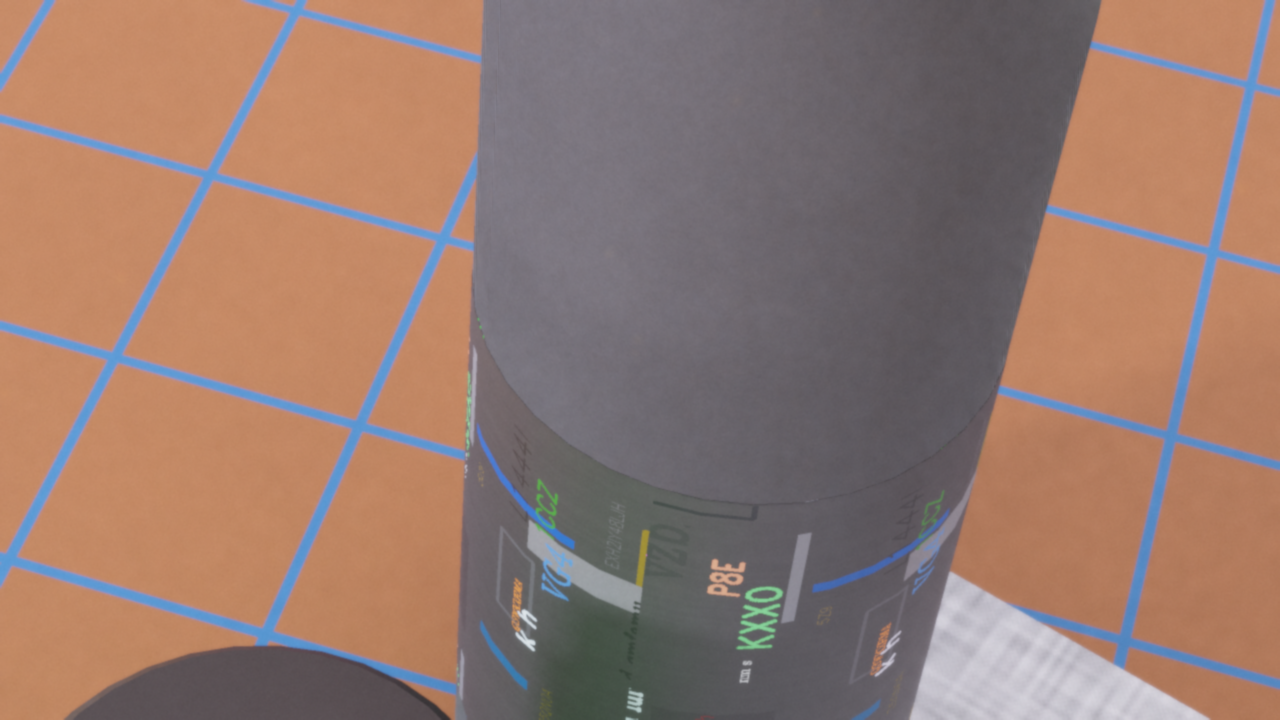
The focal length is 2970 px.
Input: Which of the two, the point at <838, 534> or the point at <948, 598>, is further from the camera?
Output: In this photo, of the point at <838, 534> and the point at <948, 598>, the more distant one is the point at <948, 598>.
Input: depth from camera for the point at <495, 503>
Output: The distance between the lens and the point at <495, 503> is 494 millimeters.
Input: What is the distance between the camera and the point at <469, 505>?
Output: From the viewpoint of this photo, the point at <469, 505> is 514 millimeters away.
Input: Work out how far the point at <150, 410> is from the camera's viewpoint.
Output: In this image, the depth of the point at <150, 410> is roughly 651 millimeters.
Input: Are the camera and the point at <869, 551> separated by more than 740 millimeters? (Y/N)
Output: N
Input: I'd like the distance from the camera to the point at <866, 545>.
Output: The point at <866, 545> lies at roughly 472 millimeters from the camera.
